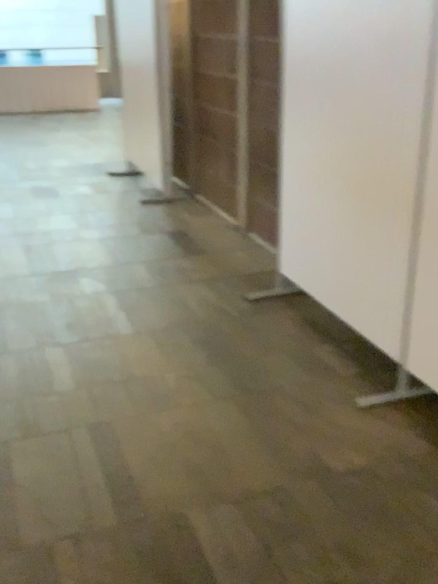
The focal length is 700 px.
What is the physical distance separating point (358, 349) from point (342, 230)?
556mm

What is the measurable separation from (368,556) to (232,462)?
607 mm

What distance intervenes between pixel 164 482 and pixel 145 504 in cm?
13

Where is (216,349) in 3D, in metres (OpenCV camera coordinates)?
(-0.01, 0.27, 3.30)

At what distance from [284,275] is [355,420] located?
1358 mm

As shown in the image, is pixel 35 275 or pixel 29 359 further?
pixel 35 275

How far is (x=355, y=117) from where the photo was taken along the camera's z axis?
114 inches

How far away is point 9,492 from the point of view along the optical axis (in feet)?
7.60

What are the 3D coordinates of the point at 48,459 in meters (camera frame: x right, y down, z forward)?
(-0.61, 0.60, 2.48)

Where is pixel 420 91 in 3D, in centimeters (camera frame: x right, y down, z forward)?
(71, -71, 246)

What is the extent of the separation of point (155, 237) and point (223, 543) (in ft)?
10.3

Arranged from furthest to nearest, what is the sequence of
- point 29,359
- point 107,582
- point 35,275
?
1. point 35,275
2. point 29,359
3. point 107,582

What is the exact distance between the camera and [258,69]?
4.43 metres

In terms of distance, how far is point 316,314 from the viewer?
359cm

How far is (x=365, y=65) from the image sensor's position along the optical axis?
2.77m

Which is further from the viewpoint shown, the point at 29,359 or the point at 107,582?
the point at 29,359

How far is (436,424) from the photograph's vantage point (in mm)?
2675

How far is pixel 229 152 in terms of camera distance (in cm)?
500

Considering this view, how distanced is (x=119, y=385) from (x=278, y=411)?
27.6 inches

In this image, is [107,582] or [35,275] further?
[35,275]

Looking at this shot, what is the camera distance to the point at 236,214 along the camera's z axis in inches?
196

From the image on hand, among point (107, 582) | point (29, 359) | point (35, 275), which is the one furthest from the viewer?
point (35, 275)

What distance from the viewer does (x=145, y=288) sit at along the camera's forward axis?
13.3 ft
